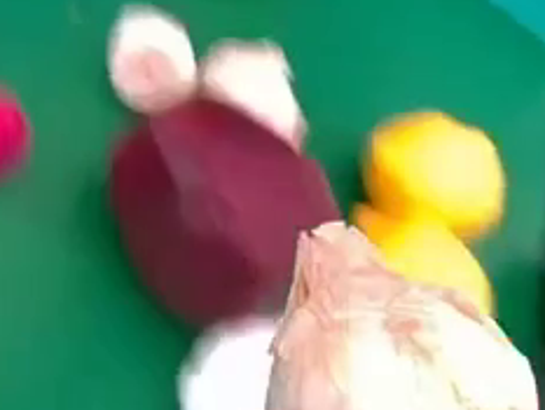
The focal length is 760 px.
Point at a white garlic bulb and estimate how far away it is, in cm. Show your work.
Pixel: (155, 66)
Edges: (108, 59), (195, 59)
Apparent size = 195 - 108 = 87 px
Real size ~ 3.1 cm
Depth = focal length * real size / apparent size = 760 * 3.1 / 87 = 27.1 cm
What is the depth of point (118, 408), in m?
0.244
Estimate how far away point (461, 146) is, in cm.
31.0
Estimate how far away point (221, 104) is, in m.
0.245
